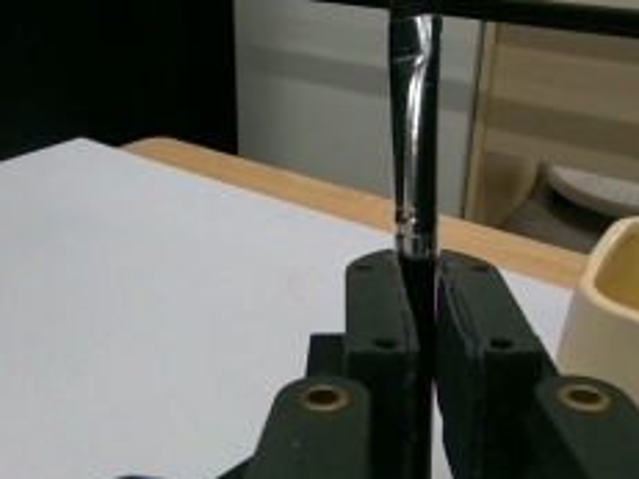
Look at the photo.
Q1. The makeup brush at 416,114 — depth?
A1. About 0.3 ft

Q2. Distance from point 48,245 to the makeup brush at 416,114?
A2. About 1.3 ft

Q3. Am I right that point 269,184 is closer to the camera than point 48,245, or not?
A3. No

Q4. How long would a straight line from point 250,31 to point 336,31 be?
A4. About 1.0 ft

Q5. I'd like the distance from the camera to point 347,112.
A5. About 5.5 ft

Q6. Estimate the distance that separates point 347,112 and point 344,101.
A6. About 0.1 ft

